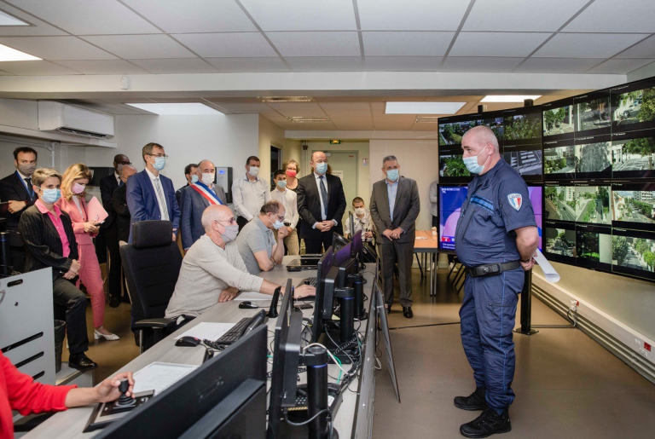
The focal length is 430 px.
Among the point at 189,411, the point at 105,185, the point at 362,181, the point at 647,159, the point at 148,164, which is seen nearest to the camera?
the point at 189,411

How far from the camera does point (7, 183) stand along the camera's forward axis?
13.5ft

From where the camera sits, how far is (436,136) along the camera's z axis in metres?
9.16

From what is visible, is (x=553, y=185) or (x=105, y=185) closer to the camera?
(x=553, y=185)

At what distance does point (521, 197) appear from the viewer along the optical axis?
245cm

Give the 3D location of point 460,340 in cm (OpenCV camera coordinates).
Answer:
(126, 115, 412)

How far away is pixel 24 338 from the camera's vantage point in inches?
88.0

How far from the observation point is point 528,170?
432 centimetres

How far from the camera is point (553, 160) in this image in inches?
163

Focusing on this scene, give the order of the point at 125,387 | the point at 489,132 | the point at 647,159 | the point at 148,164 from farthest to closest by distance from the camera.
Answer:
the point at 148,164 → the point at 647,159 → the point at 489,132 → the point at 125,387

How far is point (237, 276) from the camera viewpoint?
2.61m

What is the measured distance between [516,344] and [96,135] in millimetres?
6761

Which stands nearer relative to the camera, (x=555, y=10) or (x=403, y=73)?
(x=555, y=10)

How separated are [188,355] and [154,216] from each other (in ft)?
8.44

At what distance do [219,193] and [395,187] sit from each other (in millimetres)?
2177

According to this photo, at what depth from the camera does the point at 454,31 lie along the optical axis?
337cm

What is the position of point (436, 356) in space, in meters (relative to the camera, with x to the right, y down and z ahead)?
(0.94, 1.19, 3.76)

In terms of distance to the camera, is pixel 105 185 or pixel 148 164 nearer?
pixel 148 164

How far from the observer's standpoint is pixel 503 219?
98.0 inches

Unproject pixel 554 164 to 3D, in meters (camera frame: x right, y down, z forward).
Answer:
(2.16, -0.53, 4.12)

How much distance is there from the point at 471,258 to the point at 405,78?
2636mm

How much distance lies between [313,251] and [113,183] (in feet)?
9.11

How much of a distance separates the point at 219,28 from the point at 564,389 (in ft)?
12.3
